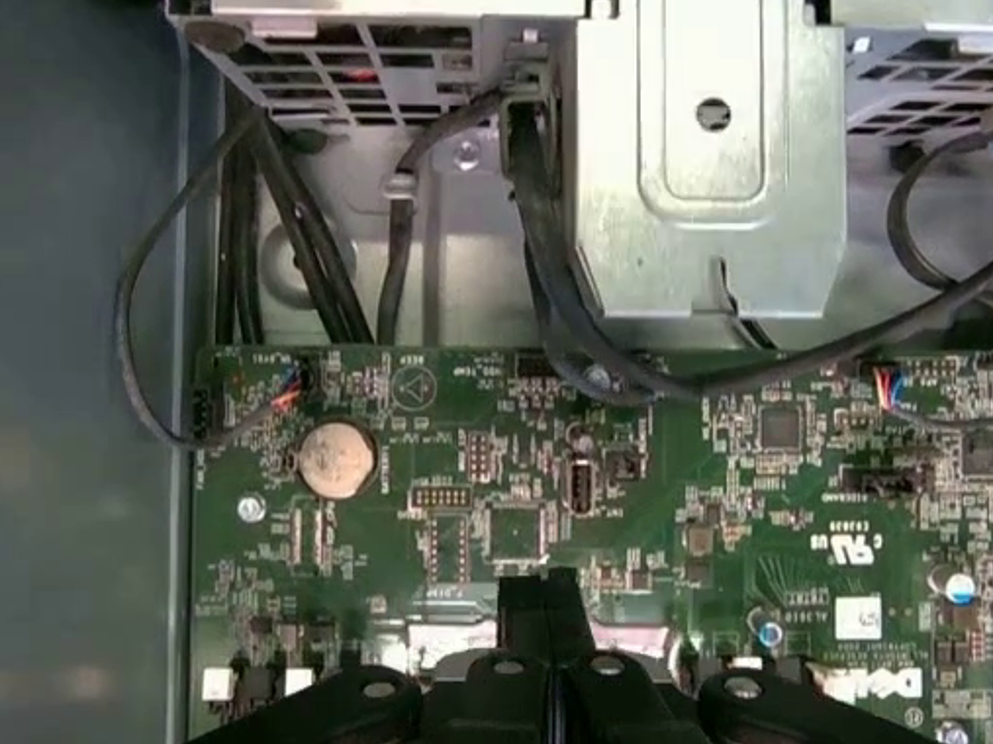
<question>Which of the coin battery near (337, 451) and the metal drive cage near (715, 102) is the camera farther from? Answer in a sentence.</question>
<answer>My answer is the coin battery.</answer>
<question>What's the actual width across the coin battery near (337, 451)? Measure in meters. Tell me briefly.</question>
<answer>Approximately 0.022 m.</answer>
